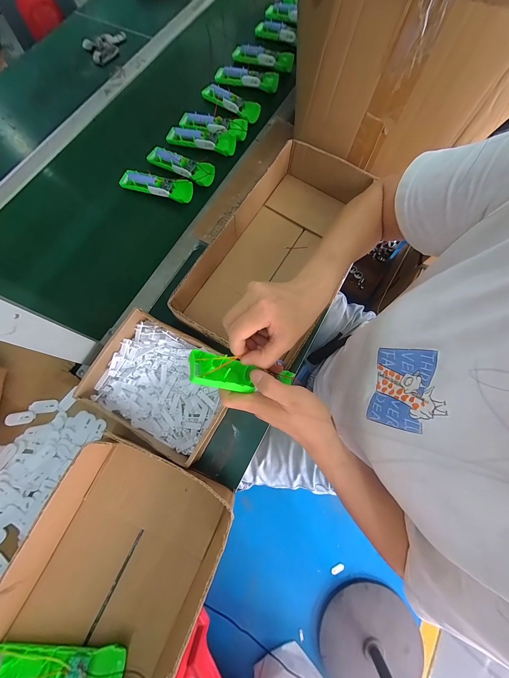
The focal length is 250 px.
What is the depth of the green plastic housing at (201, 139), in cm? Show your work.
Edges: (167, 133), (235, 148)
Real size ~ 15.9 cm
Size in pixels = sqrt((235 - 167)**2 + (148 - 133)**2) = 70 px
Depth = focal length * real size / size in pixels = 250 * 15.9 / 70 = 56.8 cm
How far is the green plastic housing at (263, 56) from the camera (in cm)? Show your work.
Edges: (233, 51), (294, 64)
Real size ~ 15.6 cm
Size in pixels = sqrt((294 - 233)**2 + (64 - 51)**2) = 62 px
Depth = focal length * real size / size in pixels = 250 * 15.6 / 62 = 62.9 cm
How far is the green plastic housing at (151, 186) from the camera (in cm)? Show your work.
Edges: (121, 176), (193, 194)
Real size ~ 15.7 cm
Size in pixels = sqrt((193 - 121)**2 + (194 - 176)**2) = 74 px
Depth = focal length * real size / size in pixels = 250 * 15.7 / 74 = 53.0 cm
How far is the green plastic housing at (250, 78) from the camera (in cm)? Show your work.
Edges: (216, 72), (278, 84)
Real size ~ 15.6 cm
Size in pixels = sqrt((278 - 216)**2 + (84 - 72)**2) = 63 px
Depth = focal length * real size / size in pixels = 250 * 15.6 / 63 = 61.9 cm
